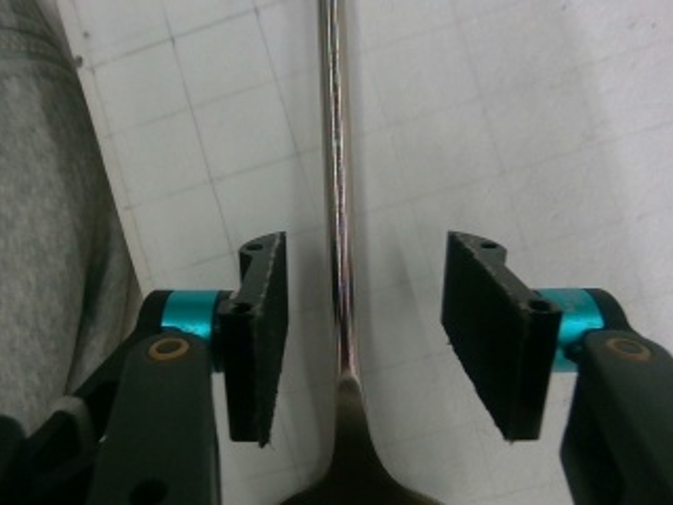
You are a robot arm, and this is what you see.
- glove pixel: no glove in view
- depth of pixel (573, 116): 5 inches
- camera-to-pixel (436, 358) distance: 5 inches
